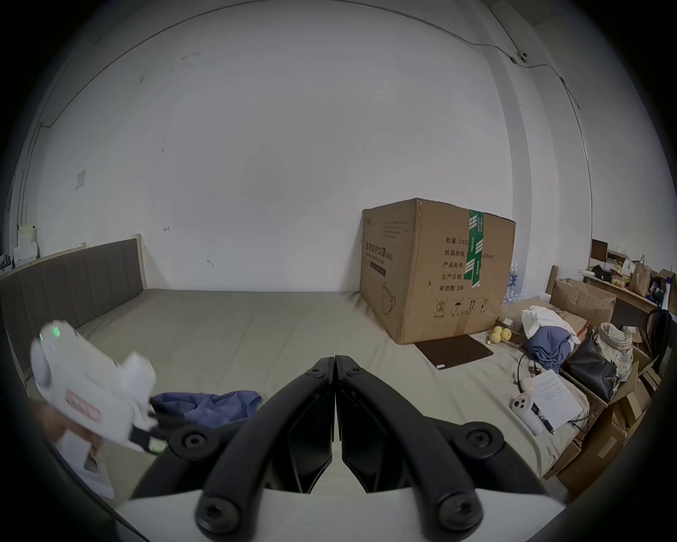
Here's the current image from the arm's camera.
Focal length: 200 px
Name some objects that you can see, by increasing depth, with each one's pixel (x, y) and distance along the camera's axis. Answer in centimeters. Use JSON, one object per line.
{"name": "dark brown flat board", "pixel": [444, 353], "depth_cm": 59.0}
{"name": "large cardboard box", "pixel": [430, 270], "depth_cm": 60.9}

